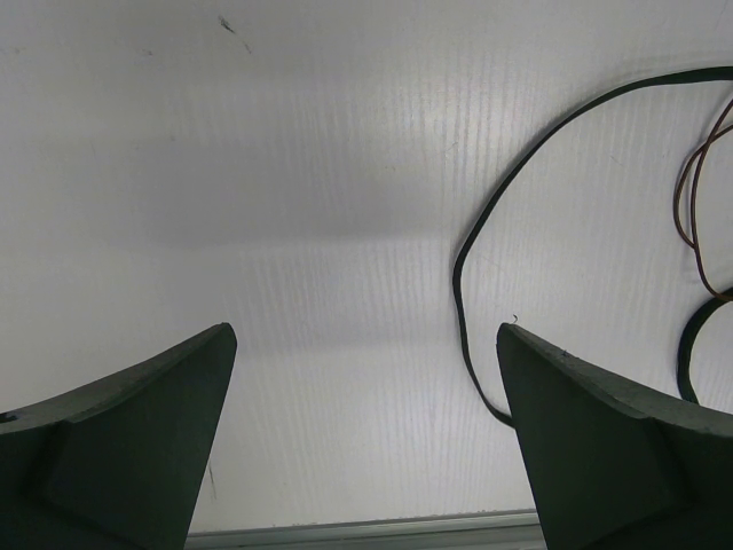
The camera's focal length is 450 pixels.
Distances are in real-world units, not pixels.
As the crow flies, point <42, 307> to point <402, 490> is 0.219 metres.
The camera sees point <238, 275> at a depth of 0.218 metres.
In camera coordinates, point <502, 492> has a depth of 0.274 metres.
The distance from the camera to point <77, 317> is 0.224 metres.
The straight-line distance between point <156, 523> and point <77, 317> is 0.160 metres.
Of point <156, 523> and point <402, 490>, the camera is closer to point <156, 523>.
Looking through the camera, point <42, 307> is about 0.221 metres away.
